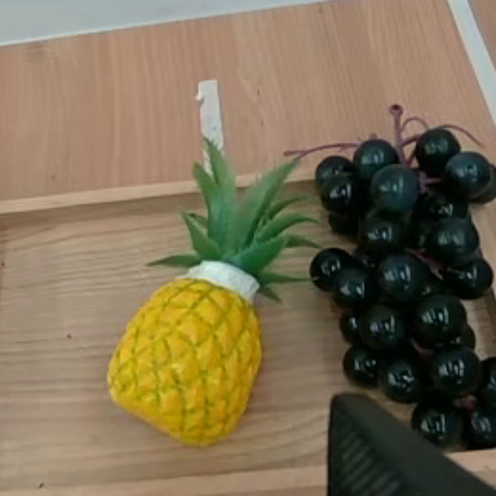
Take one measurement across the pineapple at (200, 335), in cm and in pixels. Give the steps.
Real span ≈ 12.5 cm
Edge pixels: (160, 429), (271, 169)
Span in the image = sqrt((271 - 160)^2 + (429 - 169)^2) = 283 px
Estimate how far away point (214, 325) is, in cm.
29.9
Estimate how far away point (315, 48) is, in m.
0.462
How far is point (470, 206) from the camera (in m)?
0.353
